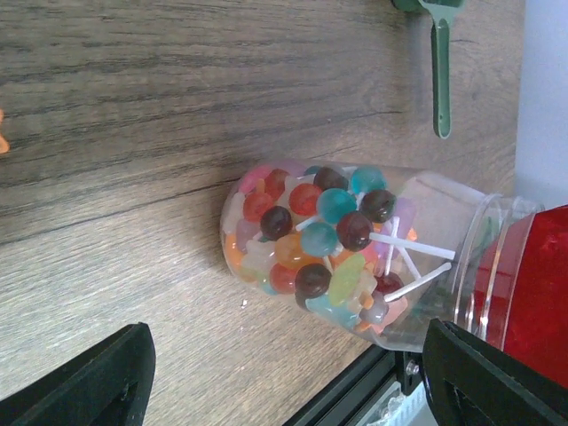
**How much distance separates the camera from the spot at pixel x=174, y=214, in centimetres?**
16.7 centimetres

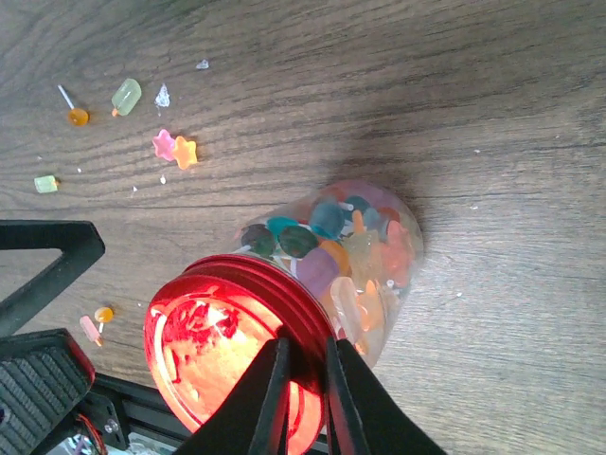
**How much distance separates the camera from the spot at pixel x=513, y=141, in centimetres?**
17.1 centimetres

